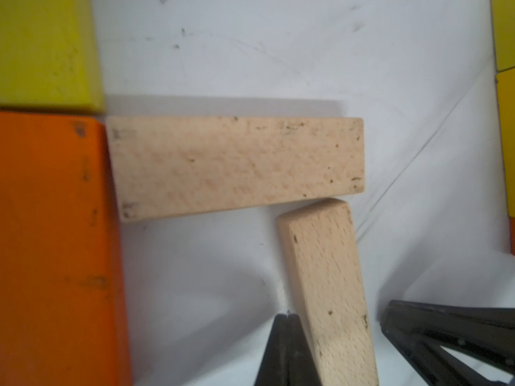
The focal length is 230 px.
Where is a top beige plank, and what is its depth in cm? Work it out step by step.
Pixel: (186, 165)
Edge pixels: (112, 169), (363, 163)
Span in pixels = sqrt((363 - 112)^2 + (169 - 163)^2) = 251 px
True span ≈ 8.7 cm
Distance = focal length * true span / span in pixels = 230 * 8.7 / 251 = 8.0 cm
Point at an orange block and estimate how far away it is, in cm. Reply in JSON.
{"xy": [40, 218], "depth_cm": 6.2}
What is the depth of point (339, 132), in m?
0.09
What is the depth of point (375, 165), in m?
0.11
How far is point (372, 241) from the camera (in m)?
0.12
